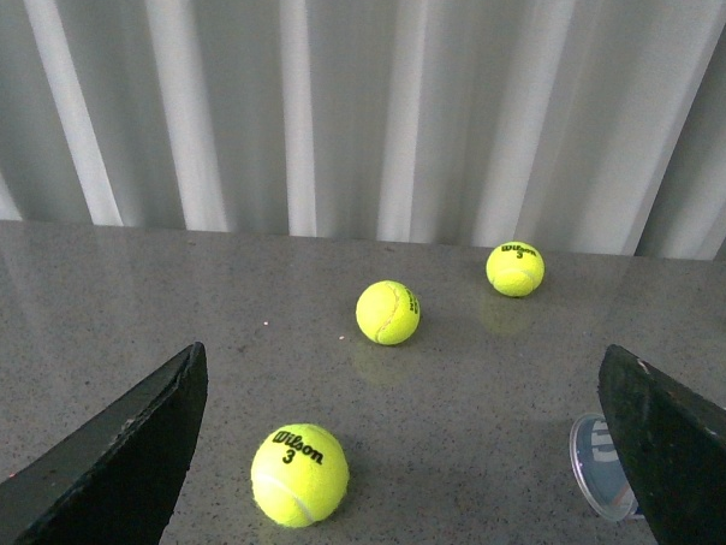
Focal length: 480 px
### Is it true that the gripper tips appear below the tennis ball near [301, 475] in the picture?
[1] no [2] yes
[1]

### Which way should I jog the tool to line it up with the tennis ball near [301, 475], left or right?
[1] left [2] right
[1]

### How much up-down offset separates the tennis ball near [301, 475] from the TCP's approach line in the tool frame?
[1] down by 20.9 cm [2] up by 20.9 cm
[1]

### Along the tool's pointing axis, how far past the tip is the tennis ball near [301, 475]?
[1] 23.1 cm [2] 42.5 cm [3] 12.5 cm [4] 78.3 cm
[3]

